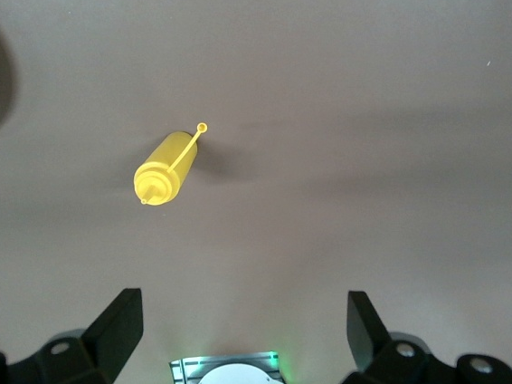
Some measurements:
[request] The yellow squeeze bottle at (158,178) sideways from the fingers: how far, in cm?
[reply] 10.1 centimetres left
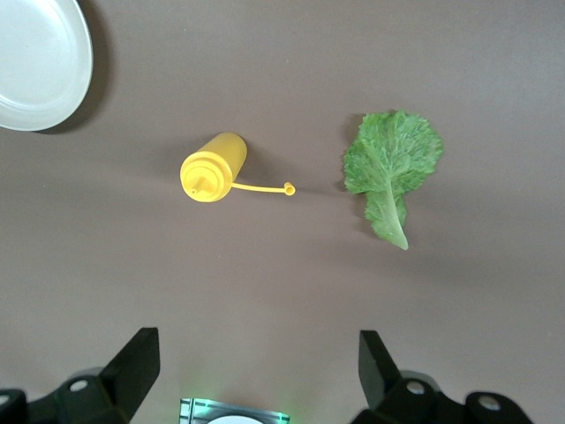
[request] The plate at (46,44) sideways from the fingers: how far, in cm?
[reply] 26.7 centimetres left
